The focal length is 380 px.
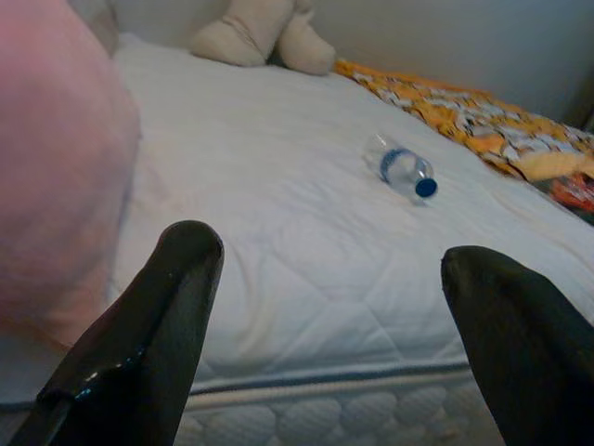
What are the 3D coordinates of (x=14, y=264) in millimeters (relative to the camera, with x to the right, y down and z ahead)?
(-150, 22, 195)

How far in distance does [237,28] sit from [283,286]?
111.4 cm

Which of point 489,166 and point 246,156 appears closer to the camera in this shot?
point 246,156

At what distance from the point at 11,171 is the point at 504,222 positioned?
2.000 ft

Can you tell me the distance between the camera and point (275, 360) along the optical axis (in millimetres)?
339

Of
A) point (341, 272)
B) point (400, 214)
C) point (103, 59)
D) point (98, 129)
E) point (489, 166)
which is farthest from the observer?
point (489, 166)

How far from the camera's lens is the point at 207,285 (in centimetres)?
9.1

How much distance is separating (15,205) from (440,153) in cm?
78.8

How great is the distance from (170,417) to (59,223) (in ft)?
0.62

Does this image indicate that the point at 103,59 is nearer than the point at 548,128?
Yes

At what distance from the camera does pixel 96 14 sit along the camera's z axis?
1.03 metres

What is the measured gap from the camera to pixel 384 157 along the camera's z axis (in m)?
0.62

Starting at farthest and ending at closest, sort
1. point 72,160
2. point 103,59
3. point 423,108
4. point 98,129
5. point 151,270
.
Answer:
point 423,108
point 103,59
point 98,129
point 72,160
point 151,270

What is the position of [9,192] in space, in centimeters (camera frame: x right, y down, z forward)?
(-14.7, -1.5, 18.9)

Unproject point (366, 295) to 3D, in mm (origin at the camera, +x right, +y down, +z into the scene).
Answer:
(66, 75, 392)

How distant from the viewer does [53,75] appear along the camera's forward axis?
228 millimetres

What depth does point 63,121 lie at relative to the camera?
0.23 m

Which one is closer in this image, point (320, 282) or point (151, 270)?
point (151, 270)

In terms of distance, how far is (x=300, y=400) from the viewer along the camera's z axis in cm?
36.3

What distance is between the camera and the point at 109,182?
11.03 inches

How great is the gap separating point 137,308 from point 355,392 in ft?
1.20

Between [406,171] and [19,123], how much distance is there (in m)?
0.49

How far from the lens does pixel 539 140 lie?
3.555 ft
